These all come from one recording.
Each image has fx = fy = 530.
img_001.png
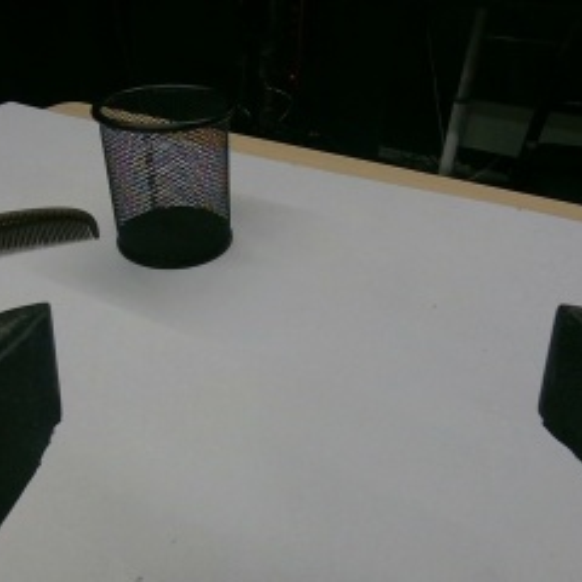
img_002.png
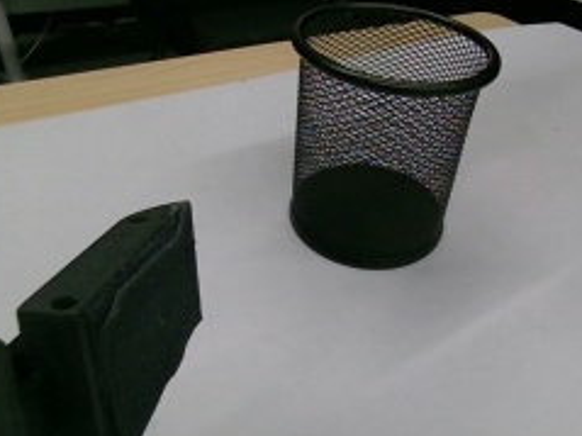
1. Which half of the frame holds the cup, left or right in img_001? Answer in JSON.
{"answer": "left"}
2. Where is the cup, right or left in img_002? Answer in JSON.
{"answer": "right"}
